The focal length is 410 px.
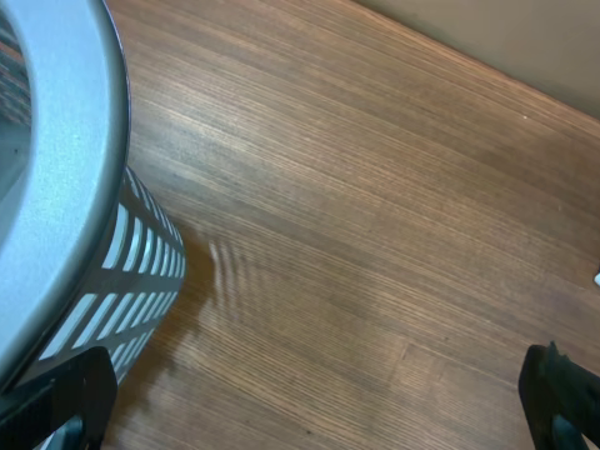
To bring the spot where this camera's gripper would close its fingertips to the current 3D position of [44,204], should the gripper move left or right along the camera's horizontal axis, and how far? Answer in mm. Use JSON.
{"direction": "left", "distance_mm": 55}

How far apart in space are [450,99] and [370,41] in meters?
0.099

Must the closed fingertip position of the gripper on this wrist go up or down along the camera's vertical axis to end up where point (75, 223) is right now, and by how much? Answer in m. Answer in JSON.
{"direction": "up", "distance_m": 0.034}

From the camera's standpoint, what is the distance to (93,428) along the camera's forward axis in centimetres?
8.8

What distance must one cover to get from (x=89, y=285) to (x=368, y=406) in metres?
0.273

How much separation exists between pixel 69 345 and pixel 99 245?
3.53 inches

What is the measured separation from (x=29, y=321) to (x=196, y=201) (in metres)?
0.302

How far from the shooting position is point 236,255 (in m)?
0.366

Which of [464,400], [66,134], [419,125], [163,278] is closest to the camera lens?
[66,134]

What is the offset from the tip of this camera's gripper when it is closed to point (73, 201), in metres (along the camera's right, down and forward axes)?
(-0.050, -0.039, -0.010)

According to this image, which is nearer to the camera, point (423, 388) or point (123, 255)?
point (123, 255)

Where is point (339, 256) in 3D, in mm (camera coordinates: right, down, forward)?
(36, 29, 367)

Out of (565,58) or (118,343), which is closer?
(118,343)

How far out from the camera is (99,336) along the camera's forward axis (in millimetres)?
188

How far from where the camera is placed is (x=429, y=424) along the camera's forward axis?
340 millimetres

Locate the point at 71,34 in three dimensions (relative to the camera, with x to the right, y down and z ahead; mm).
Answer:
(-51, -42, 92)

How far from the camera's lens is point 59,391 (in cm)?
7.7

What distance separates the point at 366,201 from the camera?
0.376 m

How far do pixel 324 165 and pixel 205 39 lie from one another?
0.175 metres

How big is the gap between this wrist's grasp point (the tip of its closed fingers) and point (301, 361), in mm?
268

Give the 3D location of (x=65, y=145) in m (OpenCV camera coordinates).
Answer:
(-0.049, -0.017, 0.087)

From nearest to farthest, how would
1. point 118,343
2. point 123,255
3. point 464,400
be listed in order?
point 123,255 < point 118,343 < point 464,400

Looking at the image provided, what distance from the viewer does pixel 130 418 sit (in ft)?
1.118

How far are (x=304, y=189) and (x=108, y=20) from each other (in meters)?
0.287

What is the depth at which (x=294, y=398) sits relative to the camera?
1.130ft

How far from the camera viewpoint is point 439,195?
1.238 feet

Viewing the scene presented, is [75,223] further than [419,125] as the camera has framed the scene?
No
